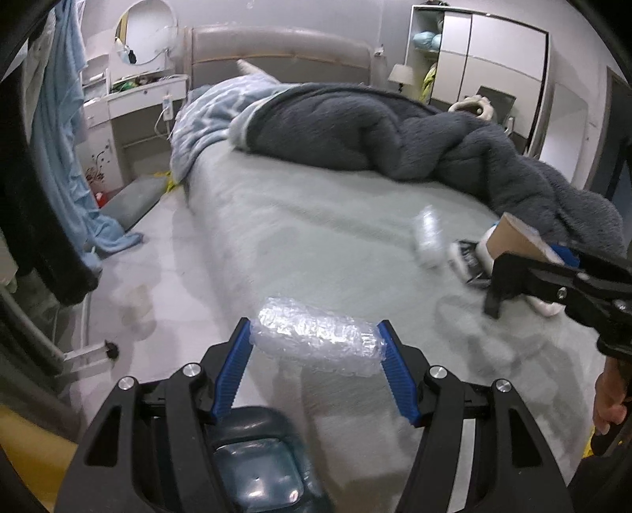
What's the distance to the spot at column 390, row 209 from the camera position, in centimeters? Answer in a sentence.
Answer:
The depth is 31.7 cm.
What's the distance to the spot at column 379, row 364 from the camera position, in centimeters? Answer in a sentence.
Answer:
The depth is 10.2 cm.
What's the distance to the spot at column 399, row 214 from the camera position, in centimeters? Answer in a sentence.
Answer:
The depth is 31.2 cm.
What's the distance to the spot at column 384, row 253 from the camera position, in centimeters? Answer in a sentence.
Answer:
The depth is 24.4 cm.
